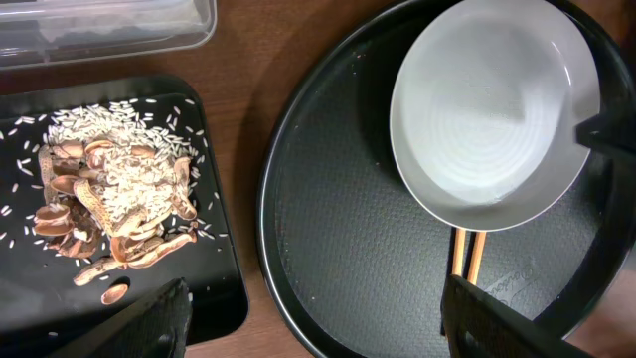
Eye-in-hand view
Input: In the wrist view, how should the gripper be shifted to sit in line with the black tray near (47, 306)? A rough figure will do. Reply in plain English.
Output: The lateral and vertical move bringing the gripper in line with the black tray near (47, 306) is 8 inches left and 5 inches down.
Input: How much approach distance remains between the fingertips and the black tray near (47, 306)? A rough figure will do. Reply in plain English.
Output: Depth-wise, along the approach, the black tray near (47, 306) lies in front of the fingers by 4 inches.
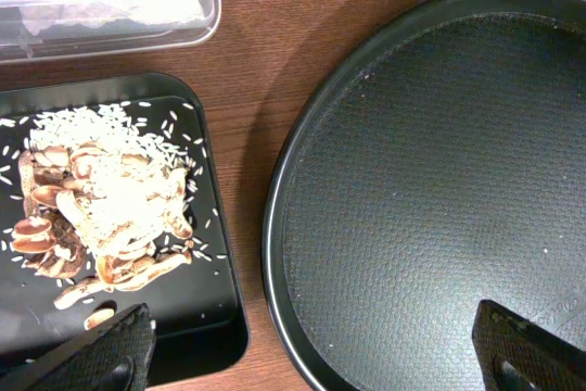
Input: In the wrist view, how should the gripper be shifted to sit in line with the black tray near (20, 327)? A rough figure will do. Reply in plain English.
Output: The lateral and vertical move bringing the gripper in line with the black tray near (20, 327) is 8 inches left and 4 inches down.
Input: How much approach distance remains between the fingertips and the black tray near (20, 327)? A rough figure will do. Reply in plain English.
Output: Depth-wise, along the approach, the black tray near (20, 327) lies in front of the fingers by 4 inches.
